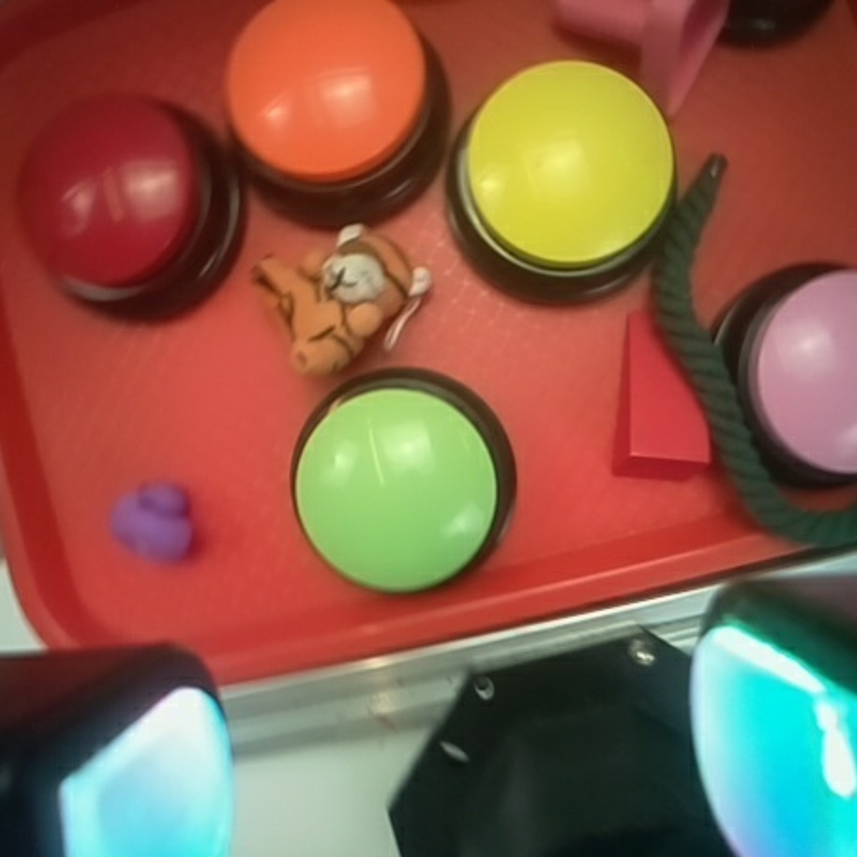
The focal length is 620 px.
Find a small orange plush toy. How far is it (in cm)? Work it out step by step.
Pixel: (333, 299)
Endpoints: (283, 322), (412, 266)
Apparent size = √((412 − 283)² + (322 − 266)²) = 141 px
Physical size ≈ 5.0 cm
Depth = focal length × physical size / apparent size = 620 × 5.0 / 141 = 22.0 cm
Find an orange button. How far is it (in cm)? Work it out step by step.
Pixel: (326, 74)
Endpoints: (228, 91), (423, 91)
Apparent size = 423 − 228 = 195 px
Physical size ≈ 6.8 cm
Depth = focal length × physical size / apparent size = 620 × 6.8 / 195 = 21.6 cm
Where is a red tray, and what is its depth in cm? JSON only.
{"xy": [91, 405], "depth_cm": 24.7}
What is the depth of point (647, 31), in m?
0.200
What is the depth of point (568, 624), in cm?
23.7
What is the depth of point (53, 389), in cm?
24.7
